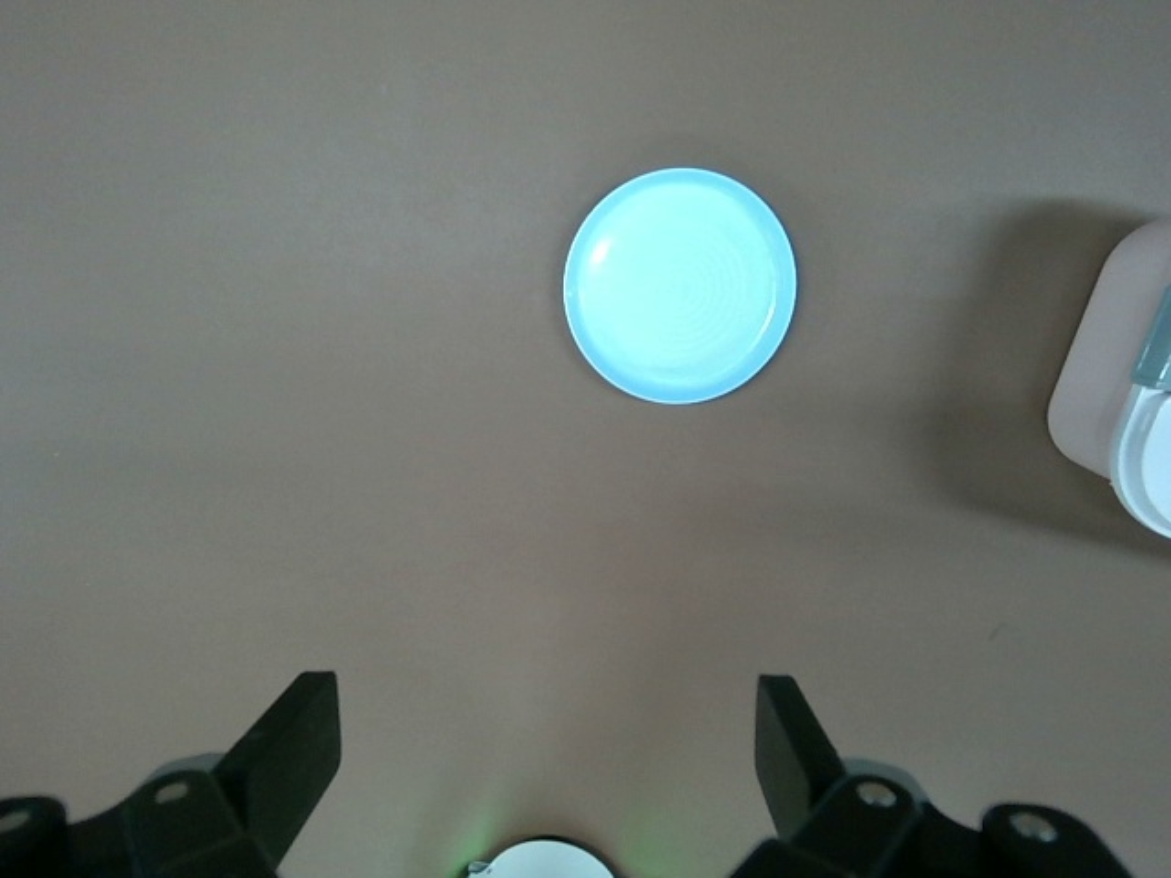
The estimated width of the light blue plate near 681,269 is 185 millimeters.
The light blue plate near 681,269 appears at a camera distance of 577 millimeters.
